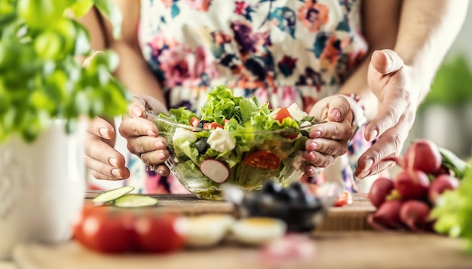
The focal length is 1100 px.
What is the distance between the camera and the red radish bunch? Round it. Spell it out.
one hundred thirty-six centimetres
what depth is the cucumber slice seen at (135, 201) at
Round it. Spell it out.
one hundred fifty-four centimetres
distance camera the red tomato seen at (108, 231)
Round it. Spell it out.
one hundred nineteen centimetres
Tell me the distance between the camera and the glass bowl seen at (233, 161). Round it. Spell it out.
one hundred fifty-six centimetres
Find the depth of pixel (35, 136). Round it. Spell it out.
one hundred twenty-six centimetres
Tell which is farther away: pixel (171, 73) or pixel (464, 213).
pixel (171, 73)
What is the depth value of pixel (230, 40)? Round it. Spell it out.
one hundred ninety-five centimetres
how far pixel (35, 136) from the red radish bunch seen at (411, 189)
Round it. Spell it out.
forty-six centimetres
